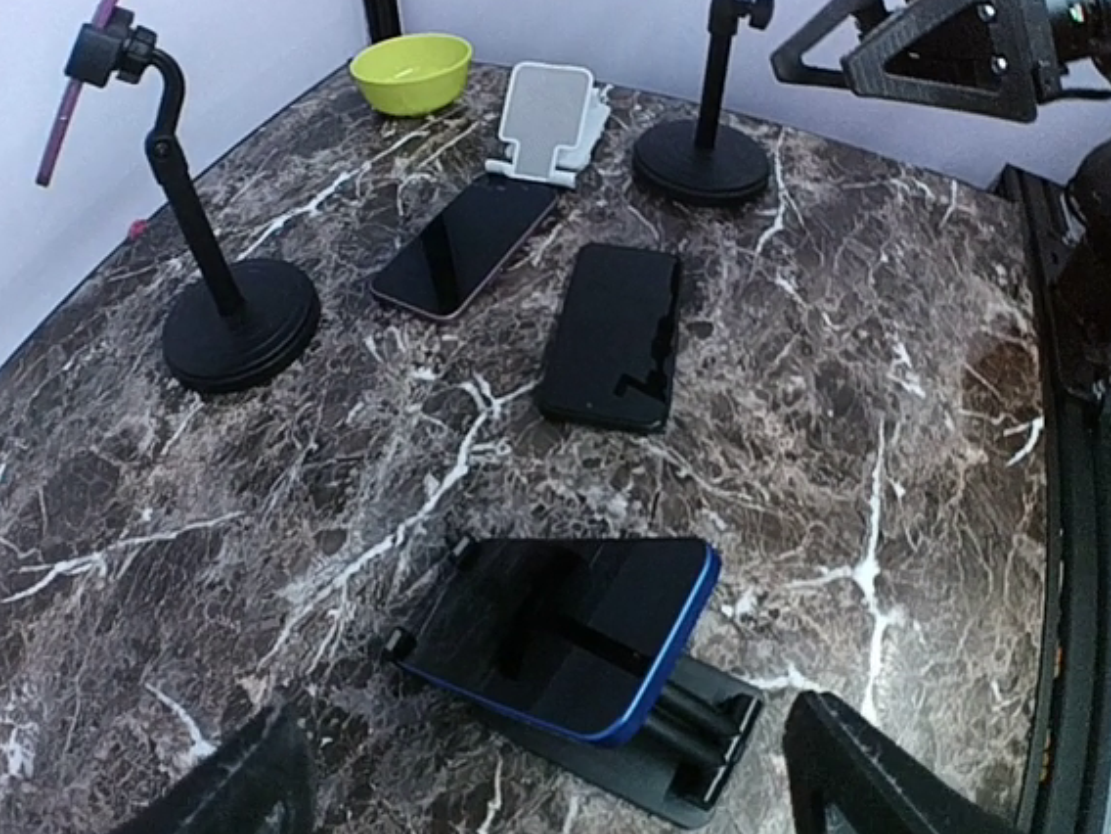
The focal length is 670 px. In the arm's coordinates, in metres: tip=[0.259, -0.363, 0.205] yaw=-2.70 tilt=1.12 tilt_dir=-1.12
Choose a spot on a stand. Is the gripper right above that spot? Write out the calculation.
Stand: pixel (243, 322)
Spot straight below the gripper: (558, 814)
Gap right in the picture: about -0.194 m
Gap up in the picture: about 0.270 m
Picture right, in the arm's axes = (cos(yaw), sin(yaw)) = (cos(-2.70), sin(-2.70)) = (-0.904, -0.427)
Picture up, in the arm's axes = (-sin(yaw), cos(yaw)) = (0.427, -0.904)
Move = gap right * picture right + gap up * picture up = -0.194 * (-0.904, -0.427) + 0.270 * (0.427, -0.904) = (0.291, -0.161) m
New position = tip + move = (0.259, -0.363) + (0.291, -0.161) = (0.550, -0.524) m
Distance to move = sqrt(0.291^2 + (-0.161)^2) = 0.333 m
Lined up (within 0.02 m)? 0.333 >= 0.02, so no
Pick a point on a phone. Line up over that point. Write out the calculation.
Phone: pixel (464, 245)
Spot straight below the gripper: (558, 814)
Gap right in the picture: about -0.056 m
Gap up in the picture: about 0.343 m
Picture right, in the arm's axes = (cos(yaw), sin(yaw)) = (cos(-2.70), sin(-2.70)) = (-0.904, -0.427)
Picture up, in the arm's axes = (-sin(yaw), cos(yaw)) = (0.427, -0.904)
Move = gap right * picture right + gap up * picture up = -0.056 * (-0.904, -0.427) + 0.343 * (0.427, -0.904) = (0.197, -0.286) m
New position = tip + move = (0.259, -0.363) + (0.197, -0.286) = (0.456, -0.649) m
Distance to move = sqrt(0.197^2 + (-0.286)^2) = 0.347 m
Lined up to begin with (within 0.02 m)? 0.347 >= 0.02, so no
